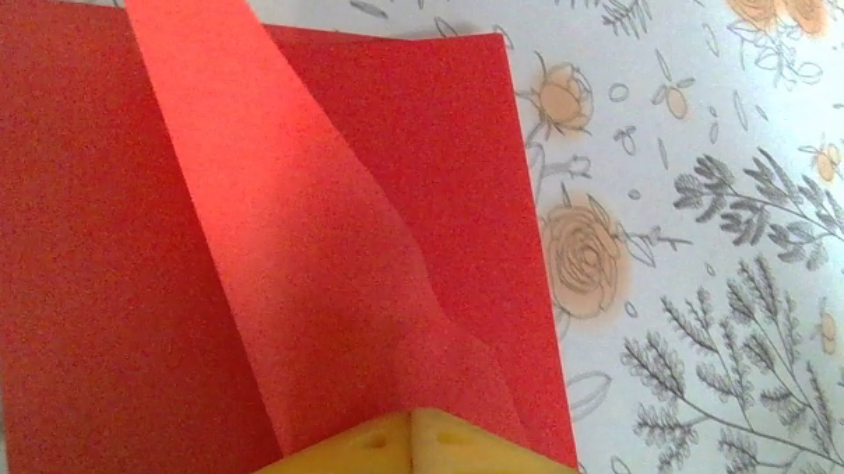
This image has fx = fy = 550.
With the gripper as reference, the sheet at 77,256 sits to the left.
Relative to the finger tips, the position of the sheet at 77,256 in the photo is higher.
